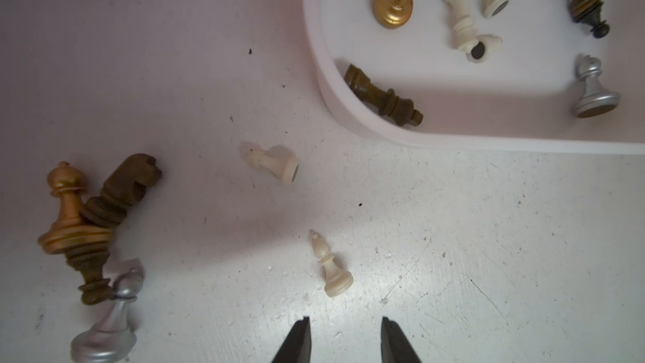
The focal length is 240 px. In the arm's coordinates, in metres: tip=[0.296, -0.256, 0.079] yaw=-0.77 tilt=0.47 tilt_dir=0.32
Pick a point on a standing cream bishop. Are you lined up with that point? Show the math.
Standing cream bishop: at (332, 264)
Where the gripper would land: (321, 275)
Error right in the picture ≈ 0.007 m
Error up in the picture ≈ 0.007 m
Picture right, in the arm's axes = (cos(yaw), sin(yaw)) = (cos(-0.77), sin(-0.77)) = (0.718, -0.696)
Picture up, in the arm's axes = (-sin(yaw), cos(yaw)) = (0.696, 0.718)
Move = error right · picture right + error up · picture up = 0.007 · (0.718, -0.696) + 0.007 · (0.696, 0.718) = (0.010, 0.000) m
Target = tip + move = (0.296, -0.256) + (0.010, 0.000) = (0.306, -0.256) m
Length of the move = √(0.010² + 0.000²) = 0.010 m
Lined up (within 0.02 m)? 0.010 < 0.02, so yes
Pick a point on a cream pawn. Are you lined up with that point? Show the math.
Cream pawn: at (272, 162)
Where the gripper would land: (321, 275)
Error right in the picture ≈ -0.029 m
Error up in the picture ≈ 0.068 m
Picture right, in the arm's axes = (cos(yaw), sin(yaw)) = (cos(-0.77), sin(-0.77)) = (0.718, -0.696)
Picture up, in the arm's axes = (-sin(yaw), cos(yaw)) = (0.696, 0.718)
Move = error right · picture right + error up · picture up = -0.029 · (0.718, -0.696) + 0.068 · (0.696, 0.718) = (0.027, 0.069) m
Target = tip + move = (0.296, -0.256) + (0.027, 0.069) = (0.323, -0.187) m
Length of the move = √(0.027² + 0.069²) = 0.074 m
Lined up (within 0.02 m)? 0.074 ≥ 0.02, so no
